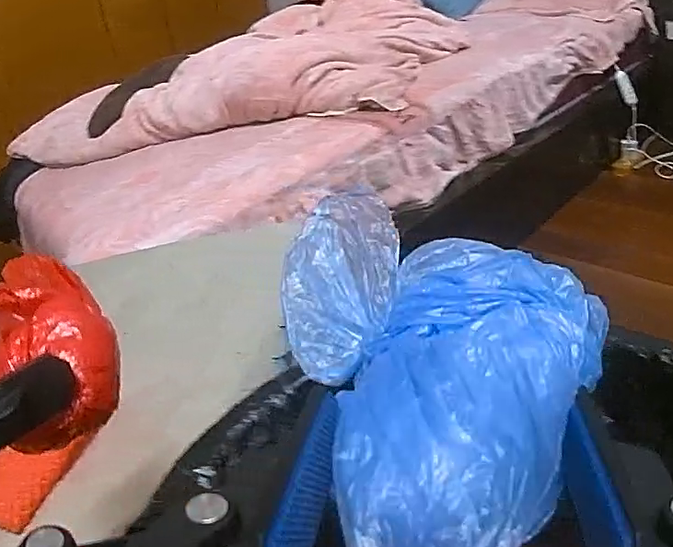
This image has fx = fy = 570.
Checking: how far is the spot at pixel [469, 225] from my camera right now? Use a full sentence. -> Along the camera's viewing axis, the spot at pixel [469, 225] is 119.8 centimeters out.
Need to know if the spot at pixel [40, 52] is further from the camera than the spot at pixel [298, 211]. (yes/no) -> Yes
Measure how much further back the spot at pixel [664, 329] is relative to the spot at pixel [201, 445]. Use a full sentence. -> Along the optical axis, the spot at pixel [664, 329] lies beyond the spot at pixel [201, 445] by 65.1 centimeters.
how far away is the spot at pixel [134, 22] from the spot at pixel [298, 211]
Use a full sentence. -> A straight line from the spot at pixel [298, 211] to the spot at pixel [134, 22] would be 280.3 centimeters long.
